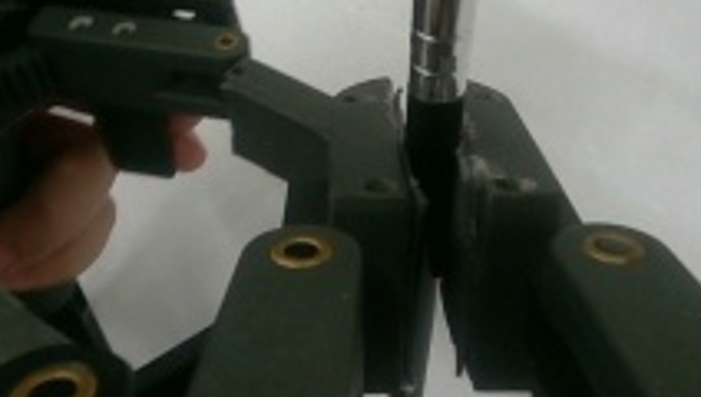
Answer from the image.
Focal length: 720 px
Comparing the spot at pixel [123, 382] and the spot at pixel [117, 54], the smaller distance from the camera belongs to the spot at pixel [123, 382].
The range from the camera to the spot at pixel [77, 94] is 165mm.
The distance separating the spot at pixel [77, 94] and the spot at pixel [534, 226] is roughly 121mm.
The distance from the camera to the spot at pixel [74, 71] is 161mm.
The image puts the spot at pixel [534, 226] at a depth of 81mm.
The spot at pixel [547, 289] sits 75mm from the camera.
